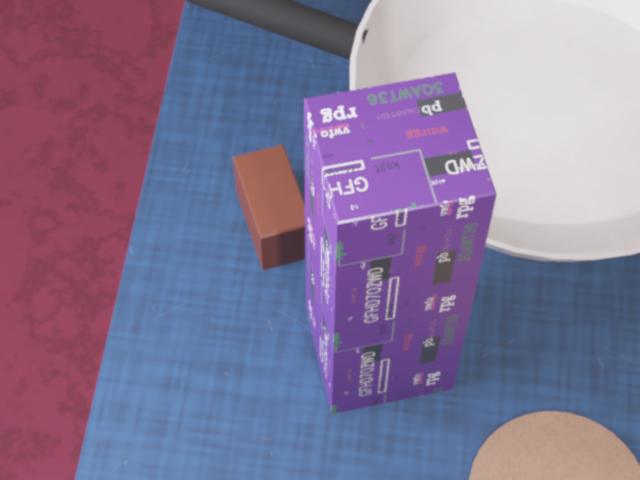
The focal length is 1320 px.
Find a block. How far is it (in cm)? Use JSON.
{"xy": [271, 206], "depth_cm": 72.4}
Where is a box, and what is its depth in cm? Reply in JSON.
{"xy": [392, 237], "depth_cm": 55.2}
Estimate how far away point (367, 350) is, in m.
0.64
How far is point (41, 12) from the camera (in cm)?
197.8
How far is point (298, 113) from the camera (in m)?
0.80
